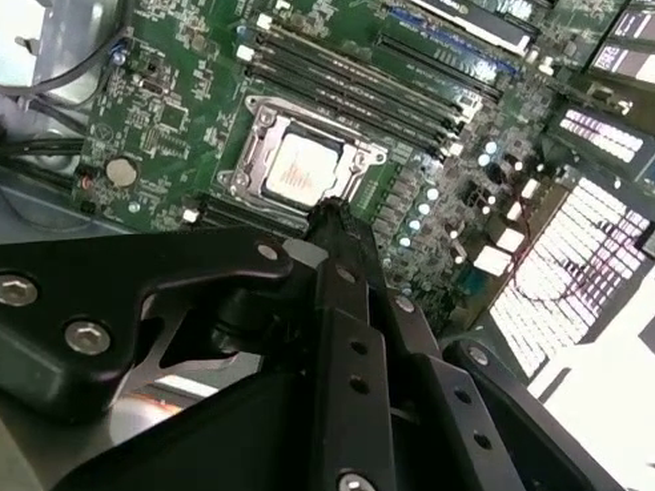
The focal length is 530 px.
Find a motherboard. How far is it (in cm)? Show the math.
Location: (397, 84)
Opposite edges: (136, 13), (537, 145)
Apparent span = √((537 − 136)² + (145 − 13)²) = 422 px
True span ≈ 27.8 cm
Distance from the camera = focal length × true span / apparent span = 530 × 27.8 / 422 = 34.9 cm
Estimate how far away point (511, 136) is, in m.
0.362
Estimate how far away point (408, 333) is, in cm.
11.5
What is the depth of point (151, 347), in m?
0.096
